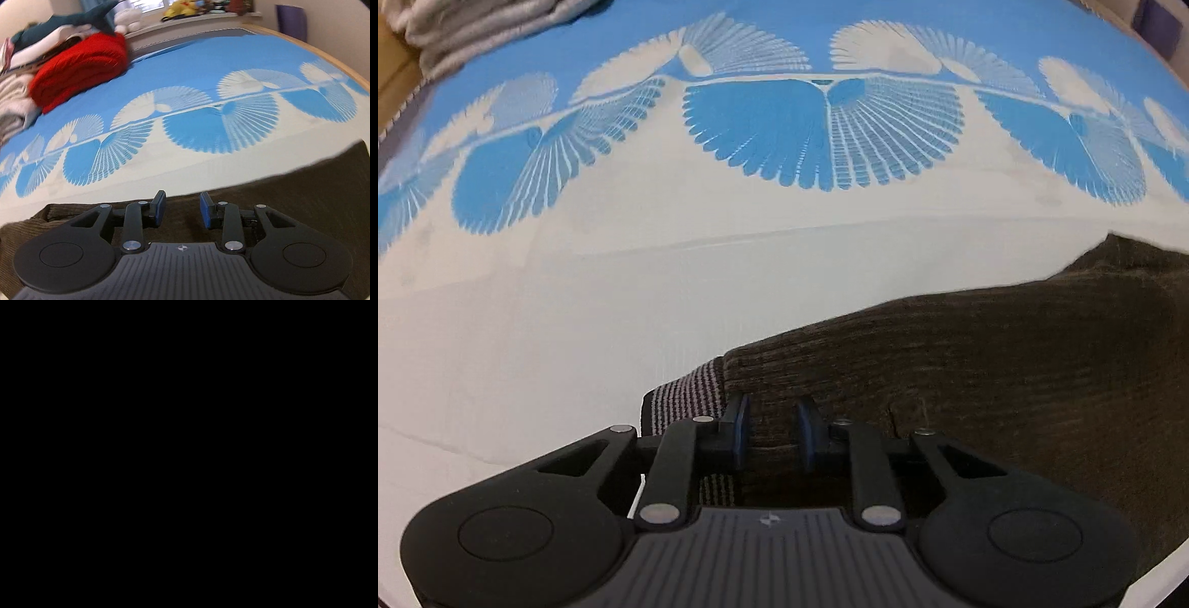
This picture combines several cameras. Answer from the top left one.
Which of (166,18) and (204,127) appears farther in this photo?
(166,18)

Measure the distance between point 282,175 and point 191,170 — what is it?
14.2cm

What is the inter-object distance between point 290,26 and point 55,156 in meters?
1.348

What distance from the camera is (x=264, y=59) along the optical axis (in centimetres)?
50.9

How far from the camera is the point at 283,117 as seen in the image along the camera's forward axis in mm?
308

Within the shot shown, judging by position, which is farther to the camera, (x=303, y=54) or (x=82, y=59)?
(x=82, y=59)

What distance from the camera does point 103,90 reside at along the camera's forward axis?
63.6 cm

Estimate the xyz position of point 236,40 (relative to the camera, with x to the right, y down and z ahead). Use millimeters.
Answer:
(264, -584, 708)

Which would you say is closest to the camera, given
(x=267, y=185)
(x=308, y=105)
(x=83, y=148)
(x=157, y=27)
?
(x=267, y=185)

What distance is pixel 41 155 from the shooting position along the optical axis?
450mm

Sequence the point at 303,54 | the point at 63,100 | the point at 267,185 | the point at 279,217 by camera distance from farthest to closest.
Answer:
the point at 63,100 → the point at 303,54 → the point at 267,185 → the point at 279,217

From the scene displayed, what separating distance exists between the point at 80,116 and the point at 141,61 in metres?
0.452

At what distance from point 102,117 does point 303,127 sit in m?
0.529

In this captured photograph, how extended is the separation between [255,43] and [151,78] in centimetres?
52.7

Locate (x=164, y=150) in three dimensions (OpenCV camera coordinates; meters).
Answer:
(-0.038, -0.010, 0.324)

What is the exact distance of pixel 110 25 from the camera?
0.664 metres

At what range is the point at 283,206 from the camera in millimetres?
189

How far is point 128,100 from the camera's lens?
19.80 inches

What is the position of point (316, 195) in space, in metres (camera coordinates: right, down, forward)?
(0.182, 0.055, 0.182)

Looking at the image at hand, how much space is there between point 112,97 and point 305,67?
0.692m

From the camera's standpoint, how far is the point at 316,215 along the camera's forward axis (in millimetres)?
167

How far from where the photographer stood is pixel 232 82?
1.421 feet

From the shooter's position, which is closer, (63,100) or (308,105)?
(308,105)
